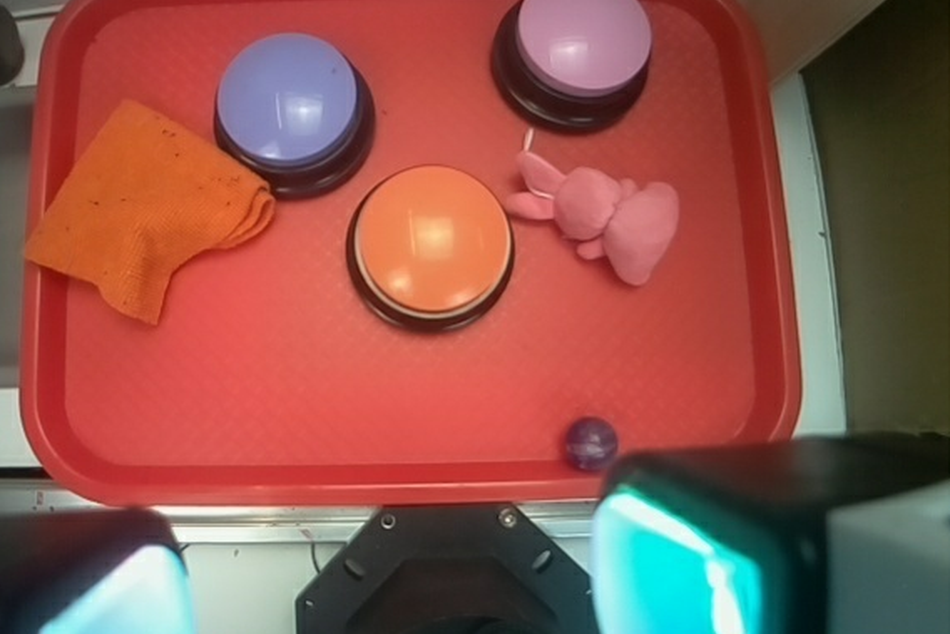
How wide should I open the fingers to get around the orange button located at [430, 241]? approx. 82 mm
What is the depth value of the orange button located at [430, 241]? approx. 263 mm
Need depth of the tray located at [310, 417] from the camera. approx. 291 mm
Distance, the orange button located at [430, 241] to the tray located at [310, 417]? approx. 111 mm
